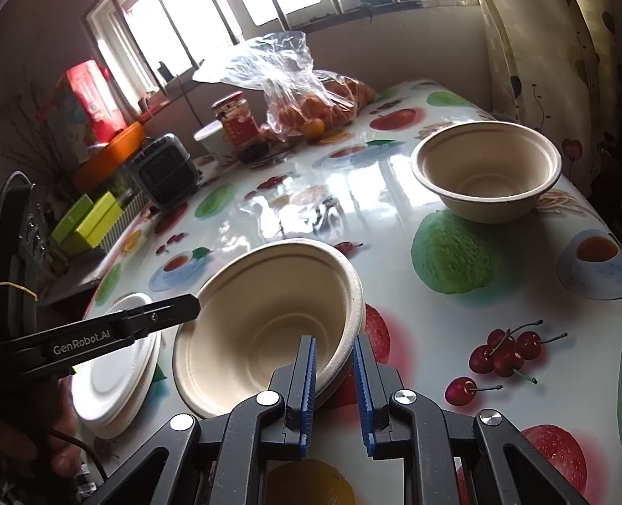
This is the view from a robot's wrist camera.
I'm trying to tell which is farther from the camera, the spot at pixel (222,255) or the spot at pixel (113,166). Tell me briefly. Farther: the spot at pixel (113,166)
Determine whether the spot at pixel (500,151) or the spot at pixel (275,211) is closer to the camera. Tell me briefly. That's the spot at pixel (500,151).
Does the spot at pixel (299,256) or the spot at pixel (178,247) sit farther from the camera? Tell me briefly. The spot at pixel (178,247) lies farther out.
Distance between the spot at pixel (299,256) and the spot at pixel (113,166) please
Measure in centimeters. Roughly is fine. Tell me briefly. About 77 centimeters, straight-line.
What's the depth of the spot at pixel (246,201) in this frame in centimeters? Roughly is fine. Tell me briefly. It's roughly 39 centimeters from the lens.
